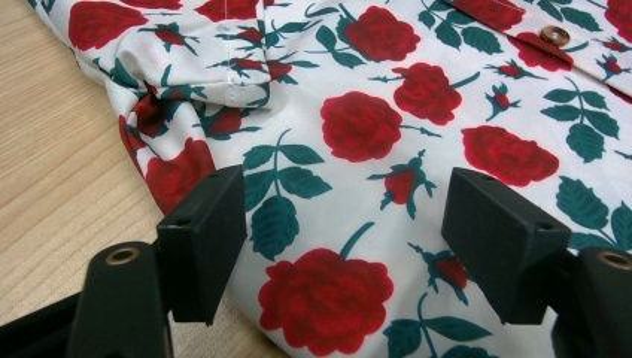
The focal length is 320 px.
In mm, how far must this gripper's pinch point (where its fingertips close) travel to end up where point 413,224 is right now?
25

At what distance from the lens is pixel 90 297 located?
4.9cm

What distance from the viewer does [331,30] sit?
145 millimetres

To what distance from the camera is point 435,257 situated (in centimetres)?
9.9

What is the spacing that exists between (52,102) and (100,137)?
31 millimetres

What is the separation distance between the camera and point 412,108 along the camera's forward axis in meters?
0.13

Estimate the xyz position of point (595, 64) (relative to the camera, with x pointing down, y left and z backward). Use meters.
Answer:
(-0.049, -0.118, -0.136)

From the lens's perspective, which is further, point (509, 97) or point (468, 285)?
point (509, 97)

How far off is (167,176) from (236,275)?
37 mm

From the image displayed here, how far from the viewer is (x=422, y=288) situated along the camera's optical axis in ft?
0.31

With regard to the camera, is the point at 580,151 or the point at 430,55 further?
the point at 430,55

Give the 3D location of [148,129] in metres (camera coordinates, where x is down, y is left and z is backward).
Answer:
(-0.018, 0.060, -0.115)

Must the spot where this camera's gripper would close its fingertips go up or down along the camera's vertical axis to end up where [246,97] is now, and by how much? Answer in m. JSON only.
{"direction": "up", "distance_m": 0.038}

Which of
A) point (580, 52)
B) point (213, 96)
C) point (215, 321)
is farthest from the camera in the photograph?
point (580, 52)

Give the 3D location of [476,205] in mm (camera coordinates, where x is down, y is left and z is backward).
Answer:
(6, -39, -79)

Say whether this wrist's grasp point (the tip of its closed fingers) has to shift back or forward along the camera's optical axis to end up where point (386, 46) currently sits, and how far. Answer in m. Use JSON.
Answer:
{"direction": "forward", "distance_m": 0.028}

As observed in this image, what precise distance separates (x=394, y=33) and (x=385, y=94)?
3.8cm

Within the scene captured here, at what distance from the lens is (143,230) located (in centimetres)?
10.4

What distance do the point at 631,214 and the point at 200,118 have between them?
0.501 ft

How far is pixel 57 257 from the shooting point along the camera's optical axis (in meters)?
0.10

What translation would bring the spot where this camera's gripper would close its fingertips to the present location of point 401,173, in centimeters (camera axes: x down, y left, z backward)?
(-0.9, -2.0, 0.0)

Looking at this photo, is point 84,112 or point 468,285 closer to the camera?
point 468,285

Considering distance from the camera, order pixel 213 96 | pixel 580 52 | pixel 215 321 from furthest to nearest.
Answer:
pixel 580 52
pixel 213 96
pixel 215 321

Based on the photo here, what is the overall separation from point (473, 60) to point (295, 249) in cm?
11.3

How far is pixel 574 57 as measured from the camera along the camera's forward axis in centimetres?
13.8

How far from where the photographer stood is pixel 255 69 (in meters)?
0.12

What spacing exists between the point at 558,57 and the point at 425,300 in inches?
4.85
